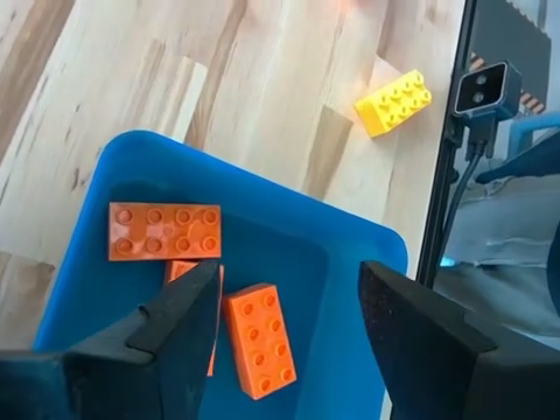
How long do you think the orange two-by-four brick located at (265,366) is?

approximately 0.065 metres

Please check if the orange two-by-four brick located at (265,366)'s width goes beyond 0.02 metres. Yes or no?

yes

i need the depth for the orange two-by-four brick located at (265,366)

approximately 0.233 metres

